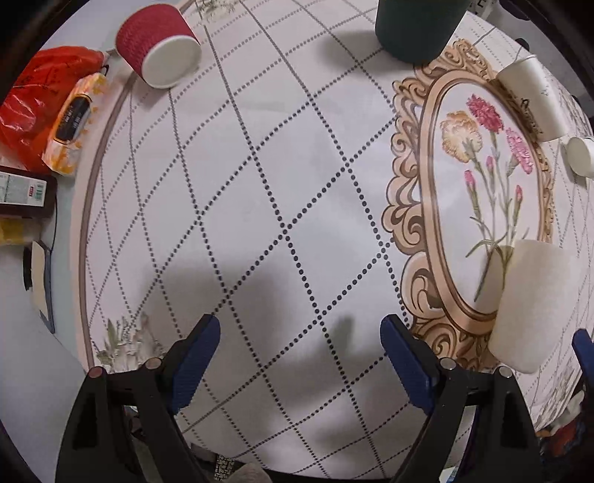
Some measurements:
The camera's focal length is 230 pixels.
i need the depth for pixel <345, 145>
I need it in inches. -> 5.7 inches.
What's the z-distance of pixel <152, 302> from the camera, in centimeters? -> Close to 16.5 centimeters.
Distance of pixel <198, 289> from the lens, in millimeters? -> Around 159 millimeters.
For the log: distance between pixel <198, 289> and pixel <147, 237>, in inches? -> Somewhere around 2.7 inches.
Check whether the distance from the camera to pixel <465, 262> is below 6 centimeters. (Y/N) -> N
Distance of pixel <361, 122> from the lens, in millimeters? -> I'd say 144 millimeters.
